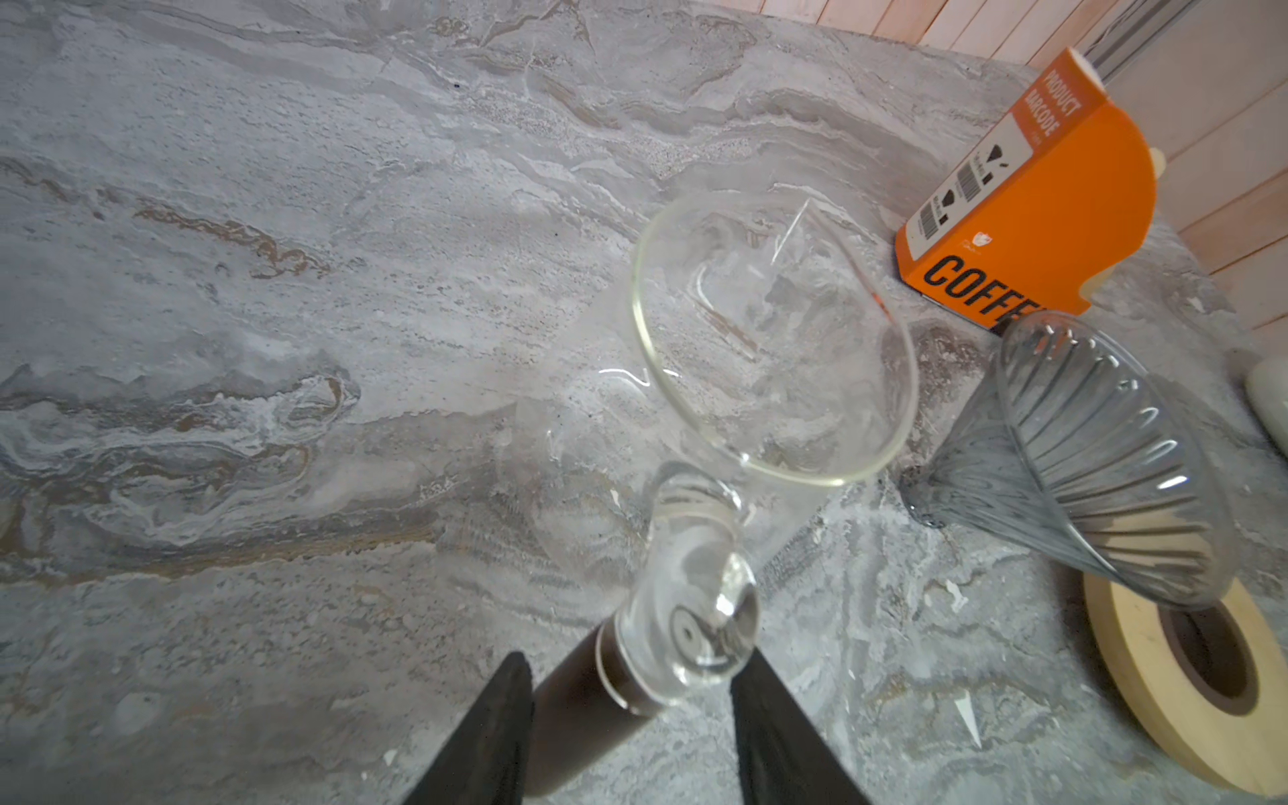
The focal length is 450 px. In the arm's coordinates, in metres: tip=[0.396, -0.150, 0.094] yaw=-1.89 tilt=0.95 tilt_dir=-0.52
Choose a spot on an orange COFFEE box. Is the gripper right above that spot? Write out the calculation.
Orange COFFEE box: at (1032, 223)
Going straight down, the gripper lands at: (567, 667)
Error right in the image ≈ 0.241 m
Error up in the image ≈ 0.206 m
Image right, in the arm's axes = (cos(yaw), sin(yaw)) = (cos(-1.89), sin(-1.89)) = (-0.314, -0.949)
Image up, in the arm's axes = (-sin(yaw), cos(yaw)) = (0.949, -0.314)
Move = error right · image right + error up · image up = 0.241 · (-0.314, -0.949) + 0.206 · (0.949, -0.314) = (0.120, -0.293) m
New position = tip + move = (0.396, -0.150) + (0.120, -0.293) = (0.516, -0.443) m
Distance to move = √(0.120² + (-0.293)²) = 0.317 m
Lined up (within 0.02 m)? 0.317 ≥ 0.02, so no
